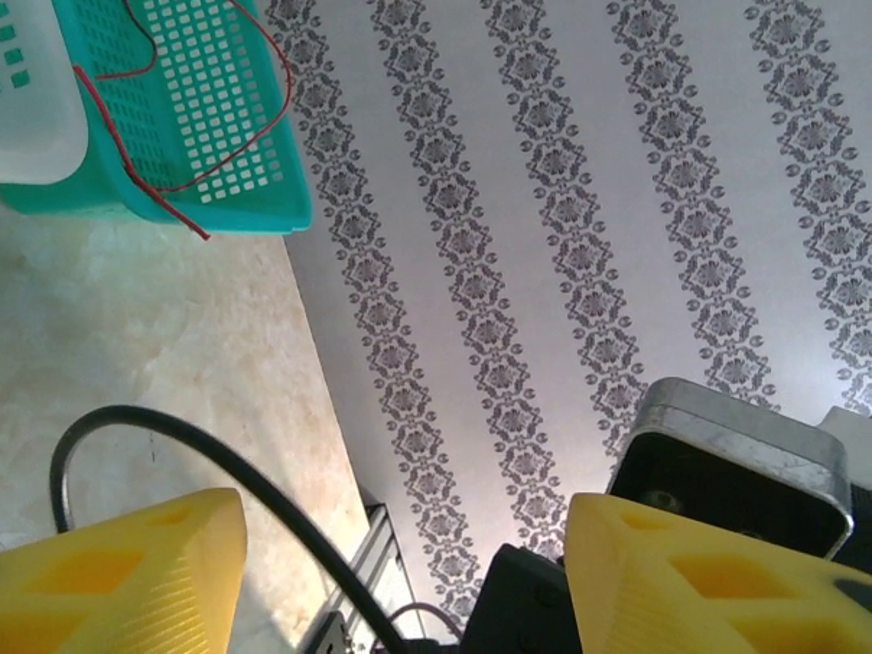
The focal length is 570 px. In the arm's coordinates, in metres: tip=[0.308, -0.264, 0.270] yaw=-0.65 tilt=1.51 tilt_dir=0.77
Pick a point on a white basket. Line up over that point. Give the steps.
White basket: at (16, 116)
Where the gripper would land: left of the image
Error right in the image ≈ -0.069 m, after correcting for the viewing angle (in raw pixels, the point is right of the landing spot)
Error up in the image ≈ 0.197 m
Image right, in the arm's axes = (cos(yaw), sin(yaw)) = (cos(-0.65), sin(-0.65)) = (0.796, -0.605)
Image up, in the arm's axes = (-sin(yaw), cos(yaw)) = (0.605, 0.796)
Move = error right × image right + error up × image up = -0.069 × (0.796, -0.605) + 0.197 × (0.605, 0.796) = (0.064, 0.199) m
Target = tip + move = (0.308, -0.264) + (0.064, 0.199) = (0.372, -0.065) m
Distance to move = √(0.064² + 0.199²) = 0.209 m
Lined up to begin with (within 0.02 m)? 0.209 ≥ 0.02, so no
